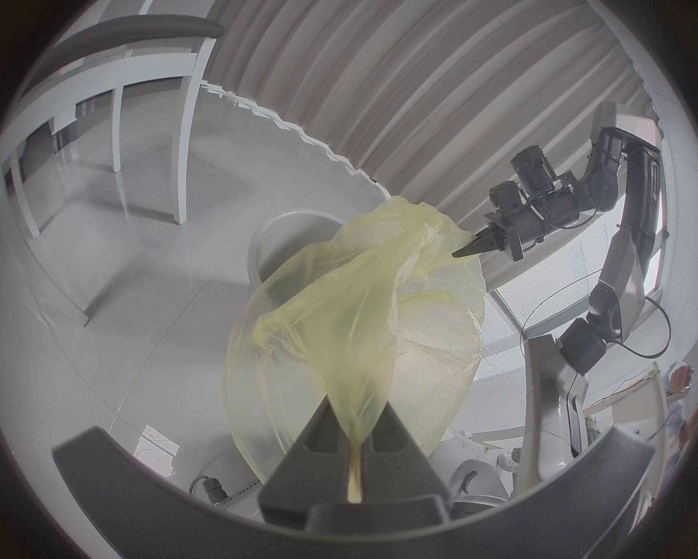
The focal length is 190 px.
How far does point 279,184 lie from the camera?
68.5 centimetres

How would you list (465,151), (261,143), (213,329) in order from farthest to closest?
(465,151)
(261,143)
(213,329)

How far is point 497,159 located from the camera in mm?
865

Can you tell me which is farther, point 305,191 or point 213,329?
point 305,191

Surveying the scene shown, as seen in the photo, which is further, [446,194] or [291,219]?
[446,194]

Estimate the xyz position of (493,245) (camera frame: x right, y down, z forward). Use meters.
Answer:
(0.215, -0.051, 0.234)

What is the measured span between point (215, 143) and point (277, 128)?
57.0 centimetres

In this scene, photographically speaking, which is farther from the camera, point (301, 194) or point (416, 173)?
point (416, 173)

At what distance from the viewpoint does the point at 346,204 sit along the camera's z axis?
0.891 metres

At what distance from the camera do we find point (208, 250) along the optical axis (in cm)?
39.9

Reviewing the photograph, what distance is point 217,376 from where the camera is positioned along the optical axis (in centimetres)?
29.0

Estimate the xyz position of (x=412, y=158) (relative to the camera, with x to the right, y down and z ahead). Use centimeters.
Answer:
(43.1, -81.8, 110.1)

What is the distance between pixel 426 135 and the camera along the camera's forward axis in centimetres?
97.2

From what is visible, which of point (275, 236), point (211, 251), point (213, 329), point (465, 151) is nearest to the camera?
point (275, 236)

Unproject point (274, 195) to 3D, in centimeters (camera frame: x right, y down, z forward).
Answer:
(-27.4, -30.9, 63.4)

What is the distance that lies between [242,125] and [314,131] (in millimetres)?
484

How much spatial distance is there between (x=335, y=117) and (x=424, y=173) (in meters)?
0.699

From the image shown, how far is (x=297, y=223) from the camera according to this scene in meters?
0.304

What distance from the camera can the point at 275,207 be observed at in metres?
0.606

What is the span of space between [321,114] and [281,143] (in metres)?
0.376

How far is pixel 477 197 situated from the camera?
1.048 metres

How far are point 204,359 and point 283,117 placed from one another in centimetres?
147.0

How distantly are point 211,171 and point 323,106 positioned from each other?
891 millimetres
